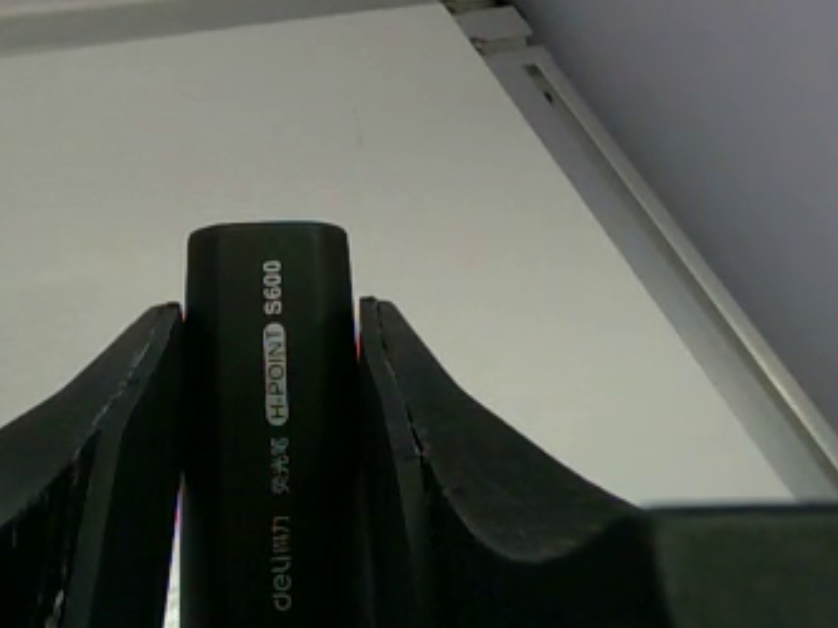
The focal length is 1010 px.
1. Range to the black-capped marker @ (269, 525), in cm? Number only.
12.1
